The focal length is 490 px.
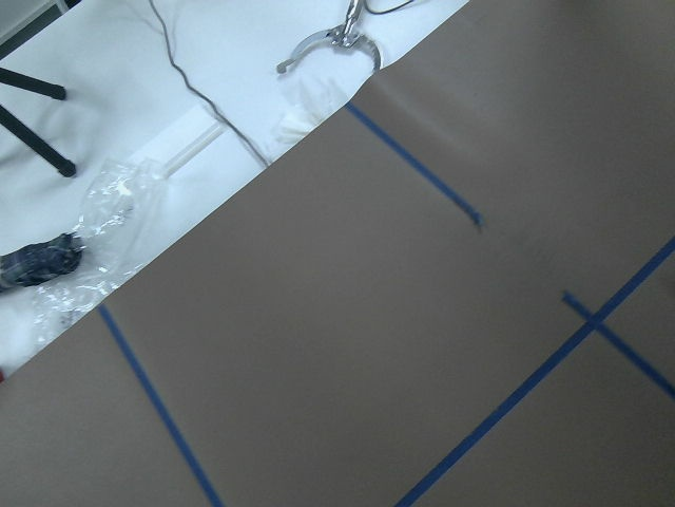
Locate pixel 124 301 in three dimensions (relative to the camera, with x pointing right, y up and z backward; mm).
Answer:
(-259, -55, -598)

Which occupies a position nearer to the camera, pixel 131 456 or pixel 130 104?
pixel 131 456

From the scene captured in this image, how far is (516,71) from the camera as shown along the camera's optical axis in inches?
24.66

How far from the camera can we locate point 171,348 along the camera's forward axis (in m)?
0.565

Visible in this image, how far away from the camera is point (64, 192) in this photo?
0.819m

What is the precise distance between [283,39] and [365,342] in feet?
1.952

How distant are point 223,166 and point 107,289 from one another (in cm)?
26.0

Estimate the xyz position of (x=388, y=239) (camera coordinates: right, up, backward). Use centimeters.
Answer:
(5.9, 2.0, -57.1)

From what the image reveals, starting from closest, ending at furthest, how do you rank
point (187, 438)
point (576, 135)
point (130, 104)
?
1. point (187, 438)
2. point (576, 135)
3. point (130, 104)

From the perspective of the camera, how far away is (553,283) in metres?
0.520

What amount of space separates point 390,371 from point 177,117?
0.586m

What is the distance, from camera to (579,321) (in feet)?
1.645

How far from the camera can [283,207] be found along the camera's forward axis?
2.003 ft

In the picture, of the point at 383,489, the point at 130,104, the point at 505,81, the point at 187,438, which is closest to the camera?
the point at 383,489

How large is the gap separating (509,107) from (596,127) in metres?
0.102

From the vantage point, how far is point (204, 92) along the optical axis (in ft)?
2.794

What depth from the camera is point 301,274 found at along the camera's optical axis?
22.55 inches

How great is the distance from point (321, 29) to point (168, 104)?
11.71 inches

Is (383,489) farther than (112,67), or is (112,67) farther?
(112,67)

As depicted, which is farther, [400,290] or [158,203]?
[158,203]

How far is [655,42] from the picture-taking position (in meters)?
0.606

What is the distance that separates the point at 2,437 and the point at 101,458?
13.2 centimetres

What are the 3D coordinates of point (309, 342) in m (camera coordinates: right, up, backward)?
(-0.031, -0.095, -0.540)
